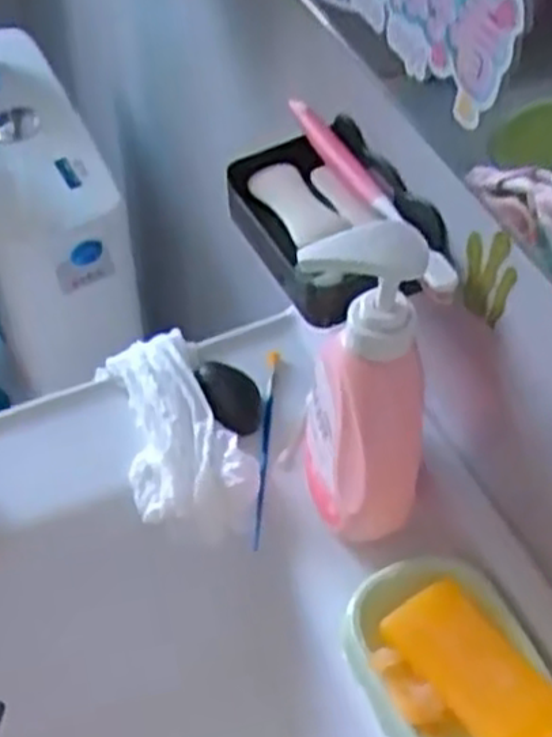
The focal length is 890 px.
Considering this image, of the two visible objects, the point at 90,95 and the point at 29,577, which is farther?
the point at 90,95

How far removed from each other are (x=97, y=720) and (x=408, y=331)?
0.348 m

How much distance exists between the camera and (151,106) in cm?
100.6

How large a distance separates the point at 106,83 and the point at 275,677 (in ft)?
2.160

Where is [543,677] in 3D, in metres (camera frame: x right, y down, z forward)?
(0.141, 0.166, 0.469)

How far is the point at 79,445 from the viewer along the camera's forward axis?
0.621 metres

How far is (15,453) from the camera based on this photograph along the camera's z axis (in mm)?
622

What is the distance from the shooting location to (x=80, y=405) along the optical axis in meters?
0.630

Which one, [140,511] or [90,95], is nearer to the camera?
[140,511]

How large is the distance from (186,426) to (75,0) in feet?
1.433

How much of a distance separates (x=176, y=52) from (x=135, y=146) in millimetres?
192

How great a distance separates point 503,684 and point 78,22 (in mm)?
701

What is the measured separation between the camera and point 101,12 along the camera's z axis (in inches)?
33.41

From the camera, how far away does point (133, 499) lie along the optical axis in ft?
1.944

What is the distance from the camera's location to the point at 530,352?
1.635 feet

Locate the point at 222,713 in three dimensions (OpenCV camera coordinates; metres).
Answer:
(-0.038, 0.246, 0.602)

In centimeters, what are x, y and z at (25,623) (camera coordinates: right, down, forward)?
(-17.1, 17.4, 57.2)

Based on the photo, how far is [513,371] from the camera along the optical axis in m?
0.515

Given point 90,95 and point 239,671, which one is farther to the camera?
point 90,95

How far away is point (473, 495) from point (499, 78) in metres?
0.397

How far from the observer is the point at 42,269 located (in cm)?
94.1
